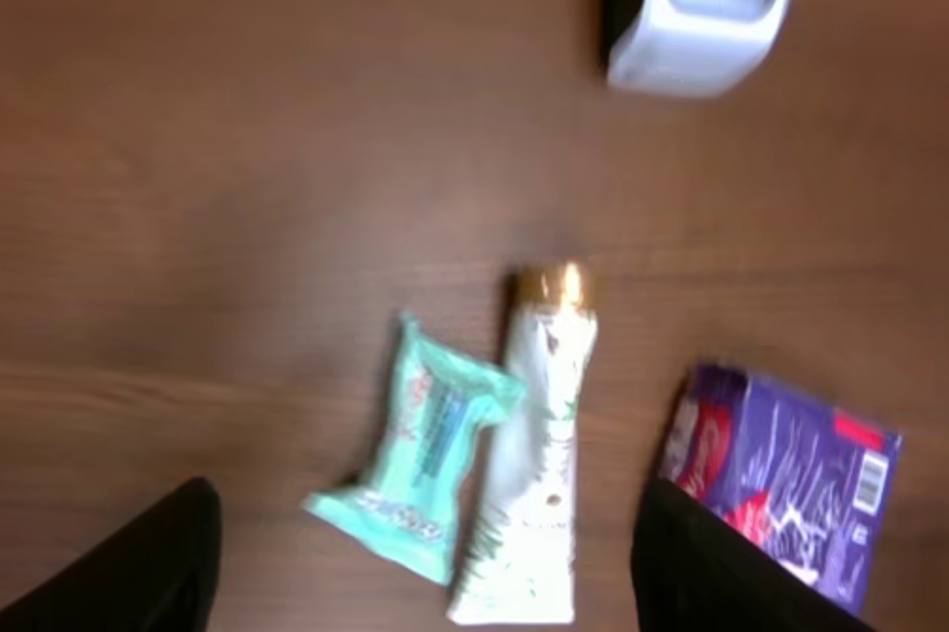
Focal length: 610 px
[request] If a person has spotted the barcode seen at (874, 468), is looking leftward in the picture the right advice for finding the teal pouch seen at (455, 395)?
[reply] yes
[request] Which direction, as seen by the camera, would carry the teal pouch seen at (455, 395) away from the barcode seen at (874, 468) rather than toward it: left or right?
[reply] left
